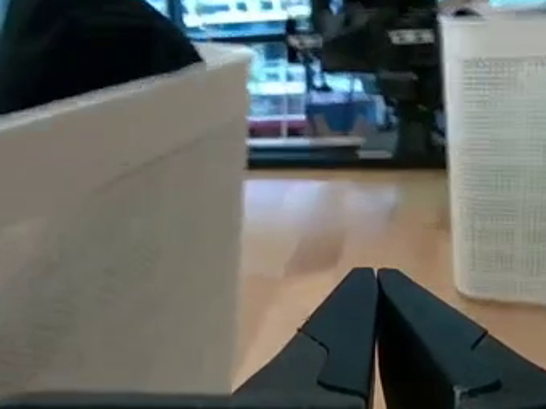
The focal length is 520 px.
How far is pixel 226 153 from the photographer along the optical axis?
9.26 inches

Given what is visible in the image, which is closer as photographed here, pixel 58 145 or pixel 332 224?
pixel 58 145

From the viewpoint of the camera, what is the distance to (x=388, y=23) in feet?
1.83

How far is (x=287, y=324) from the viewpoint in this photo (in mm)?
413

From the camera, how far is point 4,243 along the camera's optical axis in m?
0.13

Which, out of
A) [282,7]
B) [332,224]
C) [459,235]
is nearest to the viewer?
[459,235]

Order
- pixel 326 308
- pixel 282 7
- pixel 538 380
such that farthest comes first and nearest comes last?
pixel 282 7 → pixel 326 308 → pixel 538 380

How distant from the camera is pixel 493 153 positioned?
357 millimetres

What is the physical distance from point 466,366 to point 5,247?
0.374 ft

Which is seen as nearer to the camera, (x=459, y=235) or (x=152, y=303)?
(x=152, y=303)

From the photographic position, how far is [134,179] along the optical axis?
17.5cm

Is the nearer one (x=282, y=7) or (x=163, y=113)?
(x=163, y=113)

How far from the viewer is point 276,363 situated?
0.218 feet

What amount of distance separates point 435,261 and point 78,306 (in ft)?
1.26

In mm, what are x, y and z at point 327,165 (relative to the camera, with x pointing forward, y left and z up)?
(774, -83, 59)

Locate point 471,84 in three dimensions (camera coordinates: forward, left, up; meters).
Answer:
(0.342, -0.134, 0.081)

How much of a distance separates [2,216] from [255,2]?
11.408 ft

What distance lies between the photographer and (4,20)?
0.16 m

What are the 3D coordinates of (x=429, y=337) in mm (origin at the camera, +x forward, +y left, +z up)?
(71, -22, -18)

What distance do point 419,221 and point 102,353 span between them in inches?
17.51

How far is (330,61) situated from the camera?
558mm

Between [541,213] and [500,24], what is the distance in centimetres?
13.8

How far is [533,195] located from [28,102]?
33.2 cm
